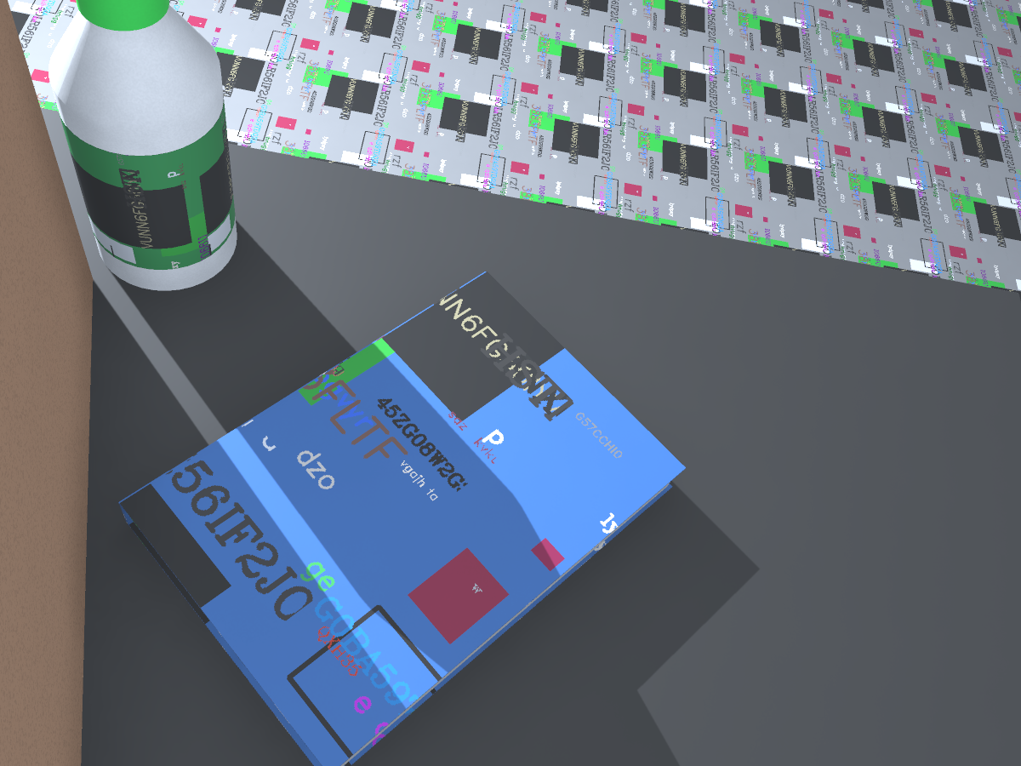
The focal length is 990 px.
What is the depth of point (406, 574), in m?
0.365
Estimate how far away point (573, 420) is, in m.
0.412
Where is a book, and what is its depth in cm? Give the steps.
Position in the image: (399, 514)
Opposite edges: (220, 644), (582, 366)
Span in pixels = √((582 − 220)² + (644 − 366)²) = 456 px
True span ≈ 18.3 cm
Depth = focal length × true span ÷ span in pixels = 990 × 18.3 ÷ 456 = 39.7 cm
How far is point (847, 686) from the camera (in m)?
0.392
